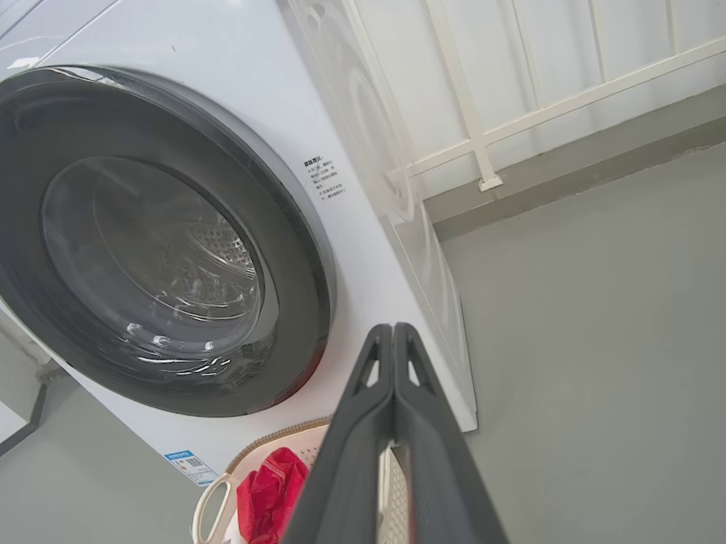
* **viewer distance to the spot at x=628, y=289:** 27 in
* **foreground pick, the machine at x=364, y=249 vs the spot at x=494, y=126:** the machine at x=364, y=249
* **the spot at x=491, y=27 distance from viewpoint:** 42 in
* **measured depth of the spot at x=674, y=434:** 18 in
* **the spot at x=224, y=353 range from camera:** 22 in
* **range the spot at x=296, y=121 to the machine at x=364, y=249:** 6 in
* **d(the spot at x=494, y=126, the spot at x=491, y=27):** 11 in
